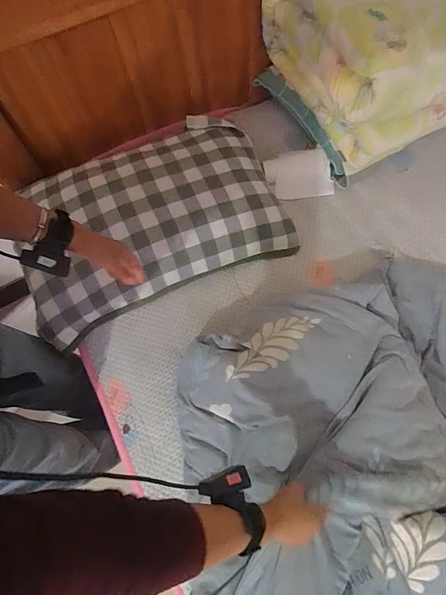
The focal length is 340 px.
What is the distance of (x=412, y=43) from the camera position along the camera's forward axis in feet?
2.345

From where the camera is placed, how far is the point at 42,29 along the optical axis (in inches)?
28.91

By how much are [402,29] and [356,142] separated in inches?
8.98

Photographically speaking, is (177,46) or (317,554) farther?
(177,46)

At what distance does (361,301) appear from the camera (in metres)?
0.705

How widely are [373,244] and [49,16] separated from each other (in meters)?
0.902

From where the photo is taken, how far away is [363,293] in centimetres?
71.0

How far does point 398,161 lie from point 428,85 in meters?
0.264

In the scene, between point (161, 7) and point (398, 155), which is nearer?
point (161, 7)

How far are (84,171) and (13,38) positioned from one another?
0.291 meters

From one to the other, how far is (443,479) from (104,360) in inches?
28.33

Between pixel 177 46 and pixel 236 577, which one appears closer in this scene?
pixel 236 577

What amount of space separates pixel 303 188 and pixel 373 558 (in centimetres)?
82.7

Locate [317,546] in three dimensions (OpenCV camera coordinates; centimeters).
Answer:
(15.5, 40.8, 55.5)

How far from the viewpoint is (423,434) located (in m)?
0.590

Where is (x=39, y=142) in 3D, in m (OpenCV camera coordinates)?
(-0.485, -0.408, 0.893)

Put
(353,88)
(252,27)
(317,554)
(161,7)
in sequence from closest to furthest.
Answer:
(317,554) < (353,88) < (161,7) < (252,27)

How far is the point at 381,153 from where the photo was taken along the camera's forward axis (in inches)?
33.22

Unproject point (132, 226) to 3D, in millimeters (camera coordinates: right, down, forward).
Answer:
(-214, -168, 799)

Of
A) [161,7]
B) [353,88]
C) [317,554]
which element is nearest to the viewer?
[317,554]

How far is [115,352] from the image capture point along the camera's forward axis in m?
0.820

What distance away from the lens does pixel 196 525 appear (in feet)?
1.231

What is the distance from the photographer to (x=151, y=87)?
1.001 meters
